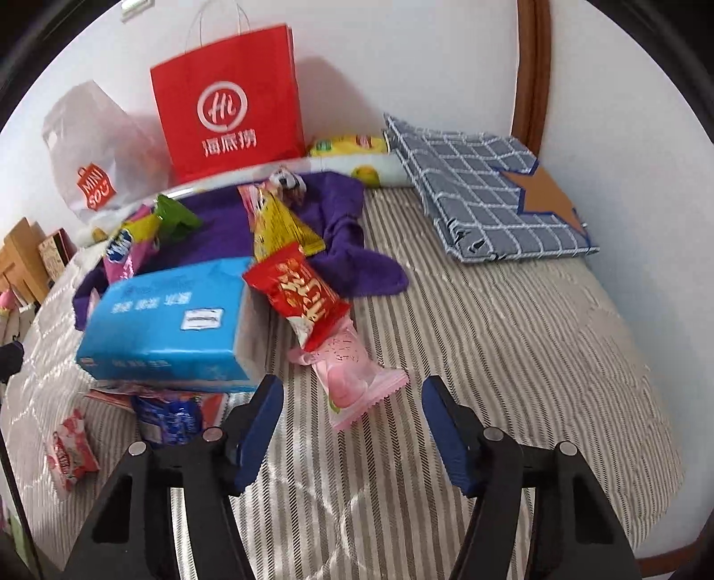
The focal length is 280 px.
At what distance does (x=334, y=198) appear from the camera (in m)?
0.295

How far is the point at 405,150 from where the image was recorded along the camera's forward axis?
317 millimetres

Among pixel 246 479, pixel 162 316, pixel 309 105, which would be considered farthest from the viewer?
pixel 309 105

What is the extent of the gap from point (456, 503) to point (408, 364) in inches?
3.99

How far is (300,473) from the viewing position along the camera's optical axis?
0.139 metres

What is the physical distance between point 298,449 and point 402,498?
0.224 feet

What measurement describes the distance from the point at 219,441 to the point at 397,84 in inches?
22.79

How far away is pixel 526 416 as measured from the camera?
154 millimetres

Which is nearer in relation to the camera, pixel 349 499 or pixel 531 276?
pixel 349 499

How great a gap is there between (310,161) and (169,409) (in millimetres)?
355

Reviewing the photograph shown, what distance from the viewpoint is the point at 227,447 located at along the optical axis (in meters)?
0.065

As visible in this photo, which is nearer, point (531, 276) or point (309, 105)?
point (531, 276)

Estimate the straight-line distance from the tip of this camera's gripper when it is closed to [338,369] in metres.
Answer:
0.035

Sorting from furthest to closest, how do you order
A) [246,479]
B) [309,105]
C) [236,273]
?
[309,105], [236,273], [246,479]

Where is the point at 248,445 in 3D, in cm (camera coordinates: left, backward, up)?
(3.1, -7.0, -4.0)

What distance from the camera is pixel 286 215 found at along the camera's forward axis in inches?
9.58

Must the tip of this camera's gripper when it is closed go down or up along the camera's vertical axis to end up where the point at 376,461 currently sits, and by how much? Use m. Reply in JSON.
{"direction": "down", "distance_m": 0.053}

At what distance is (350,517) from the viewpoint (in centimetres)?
12.2

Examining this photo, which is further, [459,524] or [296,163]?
[296,163]

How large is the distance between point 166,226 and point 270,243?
16.2cm

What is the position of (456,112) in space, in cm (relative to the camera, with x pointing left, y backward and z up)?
(-21.2, -42.6, 40.5)

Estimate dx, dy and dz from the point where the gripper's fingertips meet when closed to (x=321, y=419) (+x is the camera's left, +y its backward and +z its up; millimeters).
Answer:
(21, -34, -32)

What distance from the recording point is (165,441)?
0.415 ft

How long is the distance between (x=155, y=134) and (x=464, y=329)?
1.996ft

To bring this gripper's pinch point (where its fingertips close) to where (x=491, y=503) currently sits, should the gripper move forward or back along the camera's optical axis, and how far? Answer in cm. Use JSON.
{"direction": "back", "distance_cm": 8.6}

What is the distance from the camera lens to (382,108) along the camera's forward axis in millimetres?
423

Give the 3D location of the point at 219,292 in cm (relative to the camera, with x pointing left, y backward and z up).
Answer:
(8.4, -15.8, 1.1)
